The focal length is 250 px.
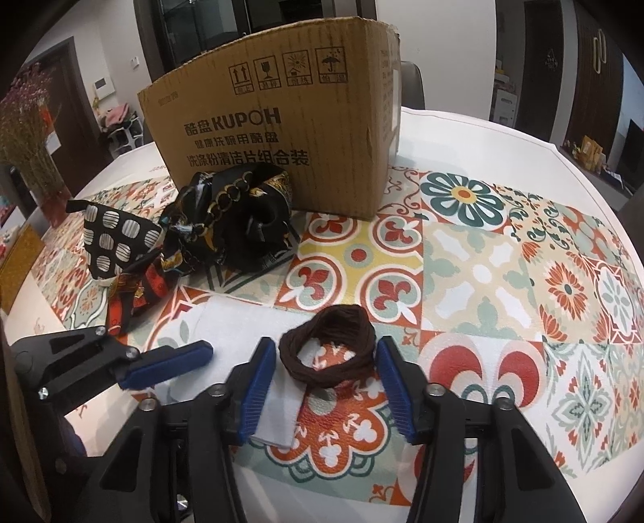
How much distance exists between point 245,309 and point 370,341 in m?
0.082

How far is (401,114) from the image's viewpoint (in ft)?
1.269

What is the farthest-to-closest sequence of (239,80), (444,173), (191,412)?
(444,173), (239,80), (191,412)

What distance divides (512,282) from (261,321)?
0.177 m

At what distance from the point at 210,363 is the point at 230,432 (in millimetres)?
81

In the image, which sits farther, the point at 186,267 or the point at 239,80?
the point at 186,267

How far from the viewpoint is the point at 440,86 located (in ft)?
2.856

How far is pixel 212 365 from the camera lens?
0.433ft

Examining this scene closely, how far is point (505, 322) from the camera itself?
0.417 ft

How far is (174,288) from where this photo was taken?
174 mm

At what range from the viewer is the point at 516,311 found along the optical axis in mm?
130

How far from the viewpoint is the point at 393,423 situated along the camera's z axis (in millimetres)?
105

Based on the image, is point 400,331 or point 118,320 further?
point 118,320

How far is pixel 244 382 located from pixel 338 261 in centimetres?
10.8

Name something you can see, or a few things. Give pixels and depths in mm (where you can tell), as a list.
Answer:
- cardboard box (282, 133): 149 mm
- black spotted pouch (117, 237): 168 mm
- brown hair tie (328, 350)

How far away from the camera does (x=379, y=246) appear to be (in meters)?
0.177

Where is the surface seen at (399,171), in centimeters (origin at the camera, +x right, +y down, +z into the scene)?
(7.9, -11.2, 24.1)

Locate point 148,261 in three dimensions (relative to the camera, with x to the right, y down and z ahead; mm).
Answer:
(-152, -14, 173)
